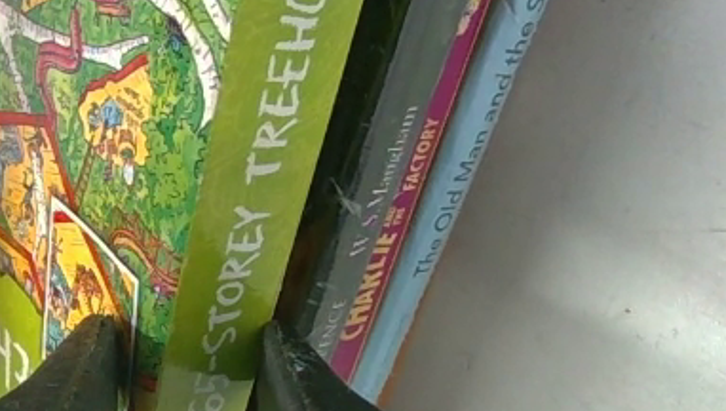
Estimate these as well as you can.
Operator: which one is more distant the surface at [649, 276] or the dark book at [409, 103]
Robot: That would be the surface at [649, 276].
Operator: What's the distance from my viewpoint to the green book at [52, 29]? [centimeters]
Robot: Close to 14.9 cm.
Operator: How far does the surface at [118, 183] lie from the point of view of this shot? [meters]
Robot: Around 0.138 m.
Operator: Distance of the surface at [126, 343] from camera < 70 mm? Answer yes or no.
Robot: no
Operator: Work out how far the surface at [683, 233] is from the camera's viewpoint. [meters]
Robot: It's roughly 0.182 m from the lens.
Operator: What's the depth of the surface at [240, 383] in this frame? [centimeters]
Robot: About 14.9 cm from the camera.
